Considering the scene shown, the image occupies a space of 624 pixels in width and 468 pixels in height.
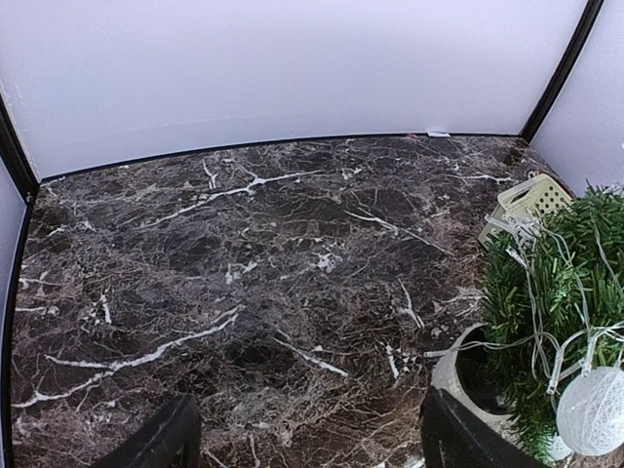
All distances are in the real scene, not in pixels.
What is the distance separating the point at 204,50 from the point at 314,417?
1.570ft

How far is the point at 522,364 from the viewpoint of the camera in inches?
7.94

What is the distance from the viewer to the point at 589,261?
155 millimetres

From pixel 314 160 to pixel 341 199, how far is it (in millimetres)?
93

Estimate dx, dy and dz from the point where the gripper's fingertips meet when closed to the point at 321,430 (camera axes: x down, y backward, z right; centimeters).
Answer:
(13.2, -18.9, 1.4)

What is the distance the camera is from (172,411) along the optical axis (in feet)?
0.253

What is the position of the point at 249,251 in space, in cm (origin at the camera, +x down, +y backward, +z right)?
(1.9, -40.2, -6.6)

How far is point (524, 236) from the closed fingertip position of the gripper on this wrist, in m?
0.196

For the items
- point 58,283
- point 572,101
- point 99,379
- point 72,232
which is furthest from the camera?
point 572,101

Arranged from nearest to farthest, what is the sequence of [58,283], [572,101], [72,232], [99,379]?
[99,379], [58,283], [72,232], [572,101]

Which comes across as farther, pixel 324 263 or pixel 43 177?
pixel 43 177

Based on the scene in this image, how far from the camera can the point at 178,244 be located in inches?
15.47

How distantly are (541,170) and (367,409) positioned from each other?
72.0 centimetres

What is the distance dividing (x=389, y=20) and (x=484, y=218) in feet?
1.198

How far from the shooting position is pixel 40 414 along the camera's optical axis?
231mm

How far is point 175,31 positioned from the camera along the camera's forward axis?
375 millimetres

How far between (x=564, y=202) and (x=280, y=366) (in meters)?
0.553

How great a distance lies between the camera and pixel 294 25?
0.425 m

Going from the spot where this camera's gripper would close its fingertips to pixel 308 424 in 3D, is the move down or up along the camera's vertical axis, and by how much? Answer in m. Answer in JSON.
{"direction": "down", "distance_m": 0.126}

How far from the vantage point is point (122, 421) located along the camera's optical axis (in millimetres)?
253

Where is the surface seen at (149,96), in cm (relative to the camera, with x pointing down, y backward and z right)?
(-20.7, -43.2, -22.9)

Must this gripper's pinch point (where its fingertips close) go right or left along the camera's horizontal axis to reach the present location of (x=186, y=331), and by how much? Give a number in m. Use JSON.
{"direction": "left", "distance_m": 0.124}

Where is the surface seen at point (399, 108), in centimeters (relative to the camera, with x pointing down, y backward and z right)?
(-24.9, -60.9, 18.8)

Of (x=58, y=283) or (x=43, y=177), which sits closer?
(x=58, y=283)

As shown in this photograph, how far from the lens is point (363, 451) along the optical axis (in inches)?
10.67

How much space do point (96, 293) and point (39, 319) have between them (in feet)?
0.266

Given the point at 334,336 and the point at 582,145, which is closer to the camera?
the point at 334,336
